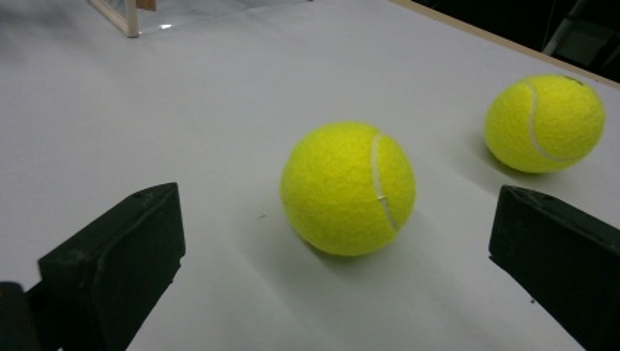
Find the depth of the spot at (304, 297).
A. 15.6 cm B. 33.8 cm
A

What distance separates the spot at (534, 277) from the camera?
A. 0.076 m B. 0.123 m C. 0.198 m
A

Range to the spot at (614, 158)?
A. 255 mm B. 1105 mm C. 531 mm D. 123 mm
A

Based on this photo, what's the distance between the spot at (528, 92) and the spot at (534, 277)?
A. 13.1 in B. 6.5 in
B

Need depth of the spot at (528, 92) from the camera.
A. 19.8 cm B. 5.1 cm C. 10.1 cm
A

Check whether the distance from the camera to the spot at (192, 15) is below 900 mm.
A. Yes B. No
A

